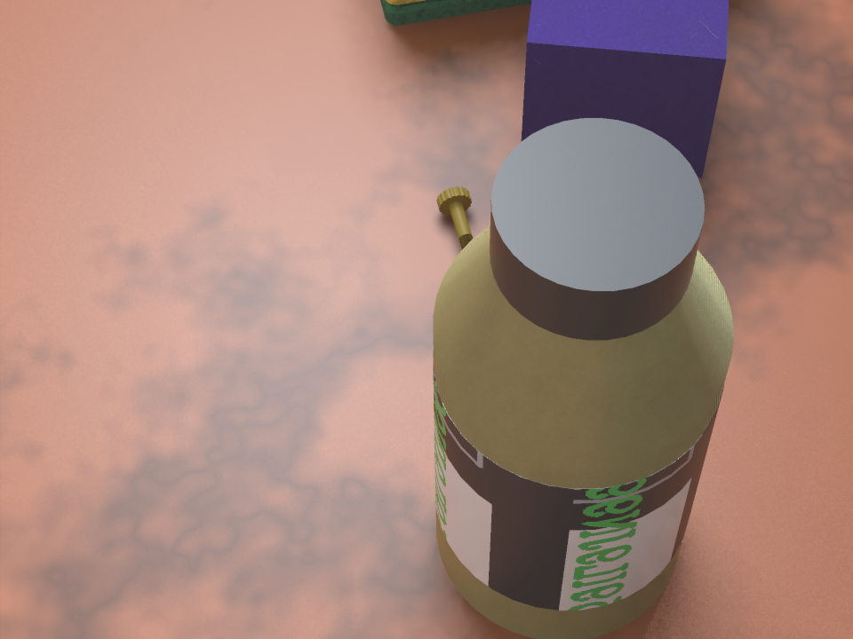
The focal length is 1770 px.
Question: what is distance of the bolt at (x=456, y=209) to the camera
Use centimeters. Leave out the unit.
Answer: 37.3

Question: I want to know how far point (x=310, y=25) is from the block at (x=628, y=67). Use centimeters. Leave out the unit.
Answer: 8.7

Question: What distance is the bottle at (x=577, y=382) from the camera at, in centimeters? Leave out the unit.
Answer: 25.8

